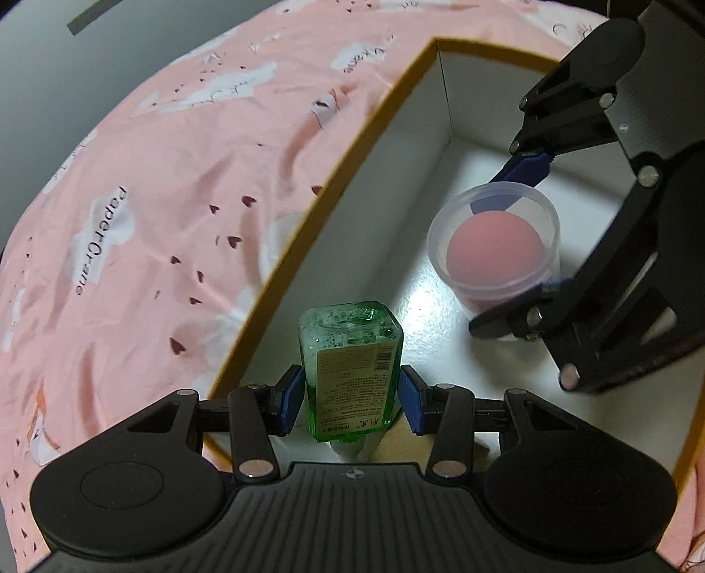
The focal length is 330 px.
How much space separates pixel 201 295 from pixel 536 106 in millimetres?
273

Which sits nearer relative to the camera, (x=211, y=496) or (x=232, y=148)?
(x=211, y=496)

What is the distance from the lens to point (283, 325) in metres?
0.172

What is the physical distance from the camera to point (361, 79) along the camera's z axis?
41.7 centimetres

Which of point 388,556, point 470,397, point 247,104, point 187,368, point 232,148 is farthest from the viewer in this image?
point 247,104

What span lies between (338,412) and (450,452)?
79 mm

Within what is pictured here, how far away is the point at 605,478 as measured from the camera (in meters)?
0.045

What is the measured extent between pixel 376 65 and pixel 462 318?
428 mm

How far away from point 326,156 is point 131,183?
29.8cm

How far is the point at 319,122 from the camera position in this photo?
30.1 centimetres

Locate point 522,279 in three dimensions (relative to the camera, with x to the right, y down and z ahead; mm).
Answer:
(68, -6, 120)

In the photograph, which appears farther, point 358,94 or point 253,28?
point 253,28

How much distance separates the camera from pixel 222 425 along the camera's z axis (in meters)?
0.088

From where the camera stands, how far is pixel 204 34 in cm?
128.6

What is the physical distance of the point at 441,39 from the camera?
0.178m

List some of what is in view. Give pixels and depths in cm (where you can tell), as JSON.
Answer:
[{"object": "cup", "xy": [496, 247], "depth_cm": 13.4}, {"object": "pink sheet", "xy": [132, 185], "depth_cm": 35.6}, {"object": "green bottle", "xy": [350, 368], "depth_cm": 12.8}, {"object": "open cardboard box", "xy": [353, 163], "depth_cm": 17.2}, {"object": "grey wall", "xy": [66, 57]}]

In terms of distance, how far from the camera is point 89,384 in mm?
247

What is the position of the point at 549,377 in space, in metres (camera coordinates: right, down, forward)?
(0.131, 0.056, 0.189)
